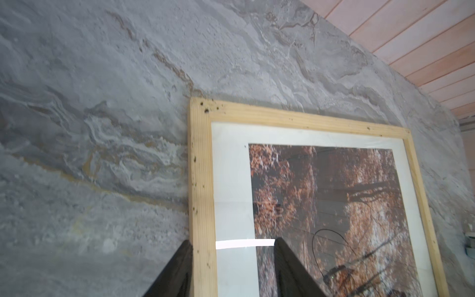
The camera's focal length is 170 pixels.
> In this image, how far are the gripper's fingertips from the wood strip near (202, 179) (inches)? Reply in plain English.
The straight-line distance between the gripper tips and the wood strip near (202, 179) is 2.8 inches.
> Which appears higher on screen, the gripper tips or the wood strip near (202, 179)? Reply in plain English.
The wood strip near (202, 179) is higher in the picture.
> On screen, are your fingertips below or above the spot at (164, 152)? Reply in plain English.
In the image, the fingertips are below the spot at (164, 152).
